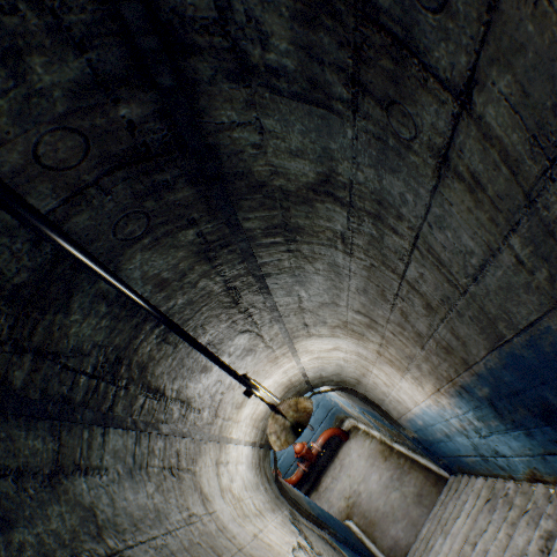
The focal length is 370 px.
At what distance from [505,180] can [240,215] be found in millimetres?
872

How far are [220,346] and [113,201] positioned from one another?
1.19 metres

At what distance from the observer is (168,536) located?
1.72 metres

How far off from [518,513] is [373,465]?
428 cm

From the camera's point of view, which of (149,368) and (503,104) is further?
(149,368)

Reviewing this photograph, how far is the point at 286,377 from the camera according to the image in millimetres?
3514

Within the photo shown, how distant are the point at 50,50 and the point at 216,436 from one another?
234 cm

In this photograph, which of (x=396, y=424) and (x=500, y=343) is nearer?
(x=500, y=343)

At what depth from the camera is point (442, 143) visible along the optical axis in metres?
1.02

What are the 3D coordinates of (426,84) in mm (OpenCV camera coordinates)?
(368, -473, 902)

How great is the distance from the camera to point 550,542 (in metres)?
2.43

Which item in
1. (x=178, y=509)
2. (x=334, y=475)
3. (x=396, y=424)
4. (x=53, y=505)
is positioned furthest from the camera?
(x=334, y=475)

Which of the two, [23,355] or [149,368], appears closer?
[23,355]

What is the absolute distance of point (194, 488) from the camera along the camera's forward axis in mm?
2185

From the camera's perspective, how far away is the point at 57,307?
3.63 ft

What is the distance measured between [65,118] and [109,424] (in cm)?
107

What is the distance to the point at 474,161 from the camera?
100 centimetres

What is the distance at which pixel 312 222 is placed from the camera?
1533mm

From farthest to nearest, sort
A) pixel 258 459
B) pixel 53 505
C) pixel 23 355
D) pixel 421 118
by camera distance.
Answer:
1. pixel 258 459
2. pixel 53 505
3. pixel 23 355
4. pixel 421 118

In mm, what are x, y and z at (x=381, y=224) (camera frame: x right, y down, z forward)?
(420, -213, 1466)

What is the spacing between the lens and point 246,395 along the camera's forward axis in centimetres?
281

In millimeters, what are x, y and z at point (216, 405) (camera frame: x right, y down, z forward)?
(-400, 845, 2461)

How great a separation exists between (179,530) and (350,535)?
499cm
